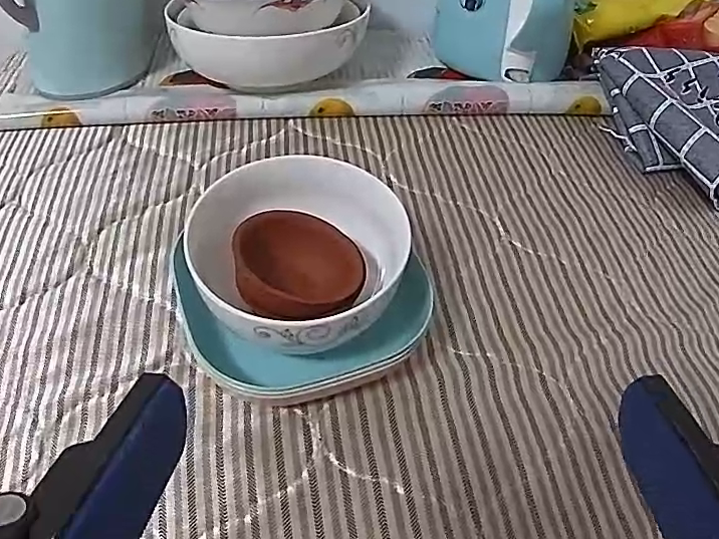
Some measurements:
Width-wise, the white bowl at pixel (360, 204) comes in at 12 centimetres.
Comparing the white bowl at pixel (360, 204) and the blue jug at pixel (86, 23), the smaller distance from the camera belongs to the white bowl.
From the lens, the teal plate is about 32 centimetres away.
